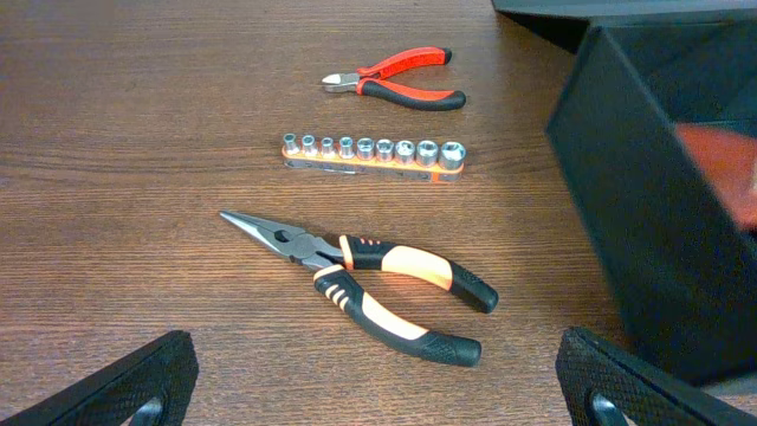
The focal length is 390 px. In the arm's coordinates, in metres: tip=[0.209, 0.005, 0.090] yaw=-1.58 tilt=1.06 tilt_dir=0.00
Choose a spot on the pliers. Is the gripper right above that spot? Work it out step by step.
Pliers: at (361, 253)
Spot straight below the gripper: (380, 410)
Offset right in the image: about -0.011 m
Offset up in the image: about 0.075 m
Image right, in the arm's axes = (cos(yaw), sin(yaw)) = (cos(-1.58), sin(-1.58)) = (-0.009, -1.000)
Image up, in the arm's axes = (-sin(yaw), cos(yaw)) = (1.000, -0.009)
Move = offset right * image right + offset up * image up = -0.011 * (-0.009, -1.000) + 0.075 * (1.000, -0.009) = (0.075, 0.010) m
Goal = tip + move = (0.209, 0.005) + (0.075, 0.010) = (0.284, 0.015) m
Length of the move = sqrt(0.075^2 + 0.010^2) = 0.076 m
Lined up (within 0.02 m)? 0.076 >= 0.02, so no
